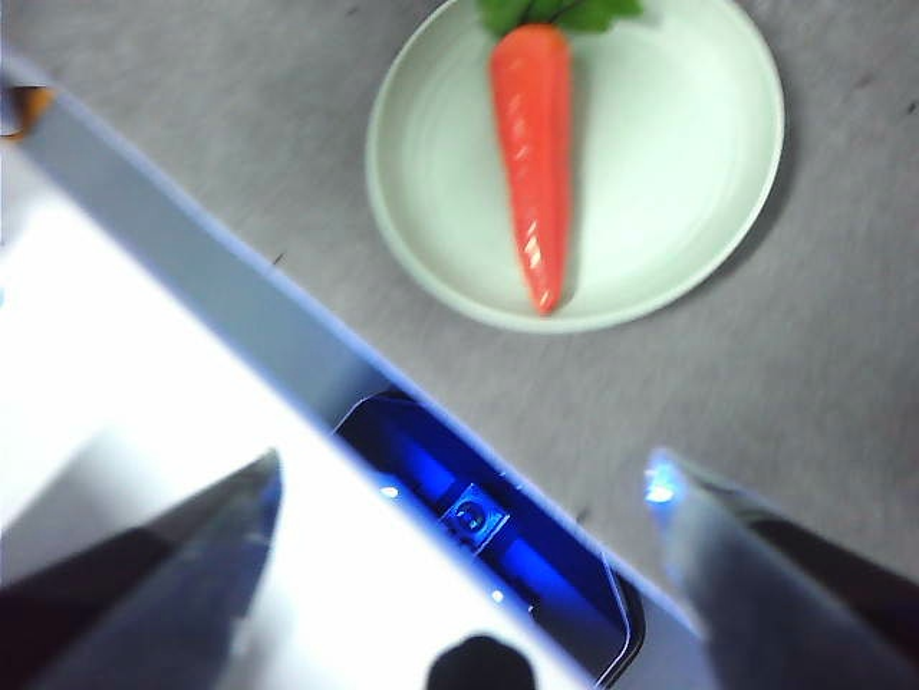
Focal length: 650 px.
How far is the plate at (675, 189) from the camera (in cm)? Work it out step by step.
True size: about 20.1 cm
Opposite edges: (365, 167), (777, 167)
Size in pixels = 777 - 365 = 412 px
Distance from the camera = focal length * true size / size in pixels = 650 * 20.1 / 412 = 31.7 cm
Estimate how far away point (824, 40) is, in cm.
31.8
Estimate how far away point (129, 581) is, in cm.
8.1
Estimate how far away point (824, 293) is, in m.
0.297
